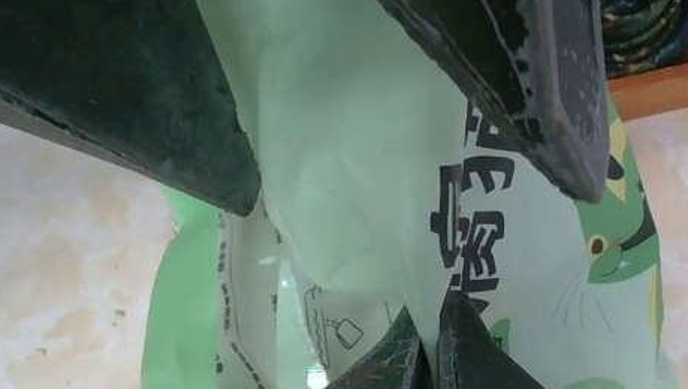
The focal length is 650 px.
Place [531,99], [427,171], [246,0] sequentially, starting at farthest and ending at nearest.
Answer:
1. [246,0]
2. [427,171]
3. [531,99]

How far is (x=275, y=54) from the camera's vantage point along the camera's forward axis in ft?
0.50

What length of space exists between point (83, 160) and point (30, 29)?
19.8 centimetres

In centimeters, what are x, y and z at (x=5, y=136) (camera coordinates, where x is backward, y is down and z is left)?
(-32.5, -2.6, 15.1)

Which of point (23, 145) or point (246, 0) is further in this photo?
point (23, 145)

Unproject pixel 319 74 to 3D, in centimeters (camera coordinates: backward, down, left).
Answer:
(-14.3, -2.6, 0.5)

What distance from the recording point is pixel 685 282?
29.4 cm

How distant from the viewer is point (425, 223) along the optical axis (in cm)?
12.0

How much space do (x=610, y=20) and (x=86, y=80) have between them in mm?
213

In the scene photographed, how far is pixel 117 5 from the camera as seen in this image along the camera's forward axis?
144 mm

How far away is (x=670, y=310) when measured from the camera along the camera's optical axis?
0.951ft

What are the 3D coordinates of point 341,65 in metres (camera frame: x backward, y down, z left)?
(-0.139, -0.027, 0.000)

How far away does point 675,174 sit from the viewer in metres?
0.31

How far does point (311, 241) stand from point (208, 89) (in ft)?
0.14

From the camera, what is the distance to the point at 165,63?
0.496 feet

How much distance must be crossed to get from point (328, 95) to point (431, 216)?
0.04 metres

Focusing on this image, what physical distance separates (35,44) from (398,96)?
0.07m

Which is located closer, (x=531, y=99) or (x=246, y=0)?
(x=531, y=99)

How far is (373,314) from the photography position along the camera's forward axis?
154mm

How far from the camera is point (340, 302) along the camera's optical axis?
0.528 ft

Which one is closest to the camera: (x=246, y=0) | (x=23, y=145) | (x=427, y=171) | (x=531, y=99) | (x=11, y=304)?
(x=531, y=99)

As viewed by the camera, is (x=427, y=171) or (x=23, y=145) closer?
(x=427, y=171)
